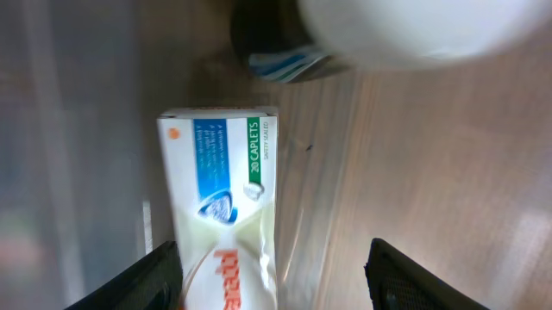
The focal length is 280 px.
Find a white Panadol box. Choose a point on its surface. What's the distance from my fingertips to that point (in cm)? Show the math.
Where the fingertips would meet: at (274, 254), depth ≈ 9.5 cm
White Panadol box: at (219, 142), depth ≈ 12.1 cm
Ahead = object depth - fingertip depth = 12.1 - 9.5 = 2.6 cm
Right of the fingertips ≈ -2.4 cm
Down from the fingertips ≈ -3.9 cm
Total distance = √(ahead² + right² + down²) = √(2.6² + (-2.4)² + (-3.9)²) = 5.3 cm
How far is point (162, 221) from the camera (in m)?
0.169
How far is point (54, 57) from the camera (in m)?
0.134
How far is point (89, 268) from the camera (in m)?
0.174
